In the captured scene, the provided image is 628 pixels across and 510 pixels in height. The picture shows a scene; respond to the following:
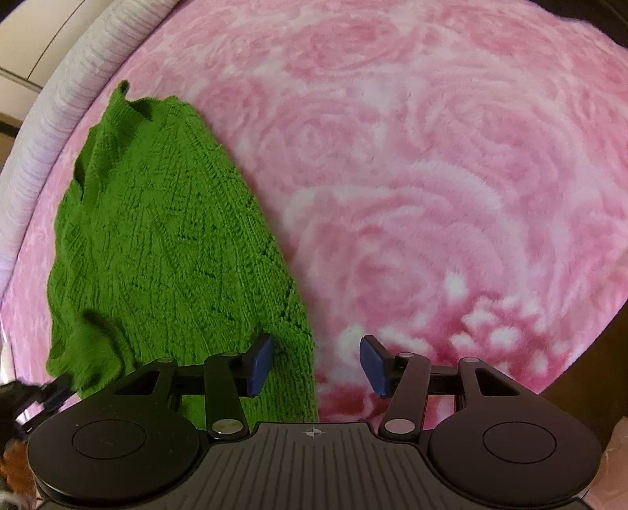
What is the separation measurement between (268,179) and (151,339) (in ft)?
0.496

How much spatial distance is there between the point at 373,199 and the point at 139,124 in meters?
0.268

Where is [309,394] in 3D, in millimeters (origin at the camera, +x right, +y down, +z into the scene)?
(-2, 61, 138)

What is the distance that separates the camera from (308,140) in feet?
0.704

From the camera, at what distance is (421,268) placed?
0.549ft

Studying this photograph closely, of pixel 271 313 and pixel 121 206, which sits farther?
pixel 121 206

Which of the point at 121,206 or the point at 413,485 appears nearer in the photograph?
the point at 413,485

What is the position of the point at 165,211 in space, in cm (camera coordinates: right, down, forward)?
(-11.4, -4.7, 20.3)

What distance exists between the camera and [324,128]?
211 millimetres

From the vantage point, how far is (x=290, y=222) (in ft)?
0.682

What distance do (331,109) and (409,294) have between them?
0.517ft

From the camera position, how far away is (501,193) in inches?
6.02

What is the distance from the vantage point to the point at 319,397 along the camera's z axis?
0.585ft

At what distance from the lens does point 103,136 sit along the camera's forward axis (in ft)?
0.834

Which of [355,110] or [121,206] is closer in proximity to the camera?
[355,110]

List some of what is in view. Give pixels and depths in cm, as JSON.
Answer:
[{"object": "pink blanket", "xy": [432, 177], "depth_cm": 17.2}, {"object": "green sweater", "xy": [165, 243], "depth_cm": 19.6}]

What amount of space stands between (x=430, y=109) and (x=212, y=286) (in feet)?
0.645

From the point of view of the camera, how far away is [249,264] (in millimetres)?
161
